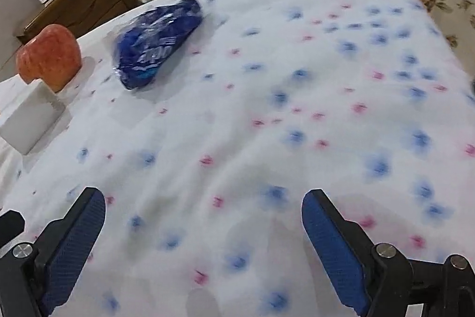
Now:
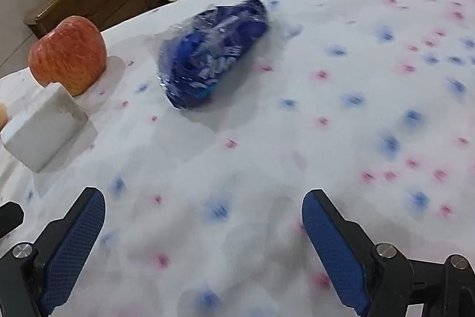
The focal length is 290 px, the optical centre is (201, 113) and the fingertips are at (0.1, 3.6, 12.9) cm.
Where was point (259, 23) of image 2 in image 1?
[192, 17]
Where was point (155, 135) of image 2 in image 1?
[113, 112]
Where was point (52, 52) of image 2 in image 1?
[34, 55]
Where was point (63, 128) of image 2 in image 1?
[44, 115]
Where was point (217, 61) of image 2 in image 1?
[155, 49]
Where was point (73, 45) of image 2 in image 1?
[51, 48]
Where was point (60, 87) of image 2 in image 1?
[41, 82]
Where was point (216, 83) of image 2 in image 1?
[157, 67]
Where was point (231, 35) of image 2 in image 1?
[166, 29]
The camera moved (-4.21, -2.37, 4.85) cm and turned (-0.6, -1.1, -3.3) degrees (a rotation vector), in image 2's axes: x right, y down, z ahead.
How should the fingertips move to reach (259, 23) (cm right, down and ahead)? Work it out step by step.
Same point in image 1: (192, 17)
Lens distortion: small
With the camera's turn undone = (192, 17) rotated by (0.6, 1.1, 3.3) degrees = (203, 13)
Disparity in x = 203 - 259 = -56 px
Pixels from centre = 203 - 201 = 2 px
Depth = (focal length × move right - pixels from centre × move ahead) / disparity = (290 × (-4.21) - 2 × 4.85) / (-56) = (-1220.9 - 9.7) / (-56) = -1230.6 / (-56) = 22.0 cm
Right of the camera ≈ 4.6 cm
Down from the camera ≈ -7.2 cm
Offset = (right, down, depth) - fingertips = (4.6, -7.2, 22.0) - (0.1, 3.6, 12.9) = (4.5, -10.8, 9.1) cm
Between the fingers? no
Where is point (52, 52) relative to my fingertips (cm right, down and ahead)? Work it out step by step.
Same point in image 1: (34, 55)
Lens distortion: too large to triangulate
Depth ≈ 26.1 cm
Right of the camera ≈ -15.1 cm
Down from the camera ≈ -6.1 cm
Offset = (right, down, depth) - fingertips = (-15.1, -6.1, 26.1) - (0.1, 3.6, 12.9) = (-15.2, -9.7, 13.2) cm
Between the fingers? no
